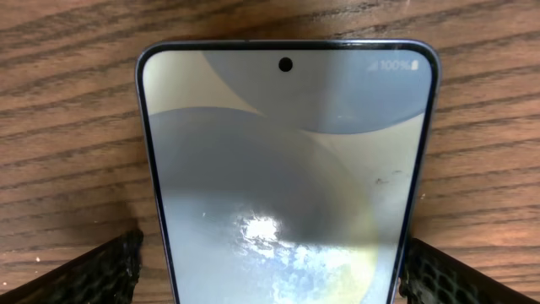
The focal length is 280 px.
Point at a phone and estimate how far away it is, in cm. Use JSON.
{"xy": [285, 122], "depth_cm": 7.4}
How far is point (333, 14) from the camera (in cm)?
7.0
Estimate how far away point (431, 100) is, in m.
0.073
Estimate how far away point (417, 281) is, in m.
0.086
